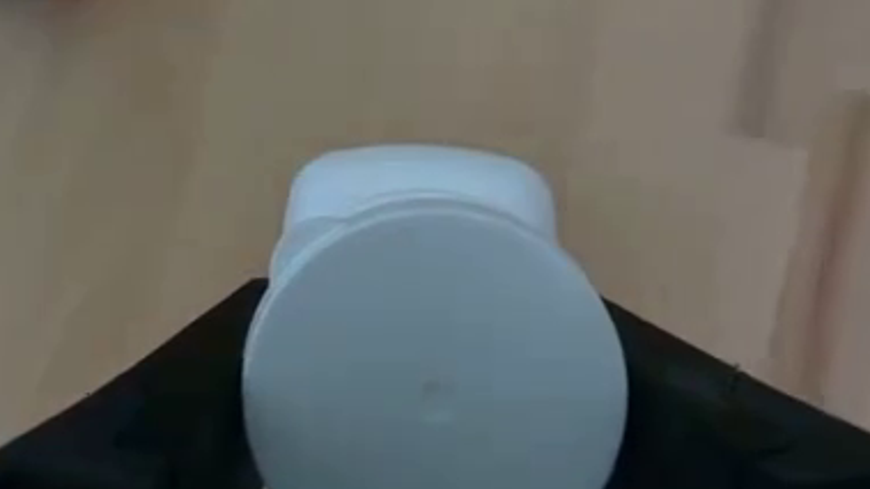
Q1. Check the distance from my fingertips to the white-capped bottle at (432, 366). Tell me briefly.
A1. It's 1.3 in.

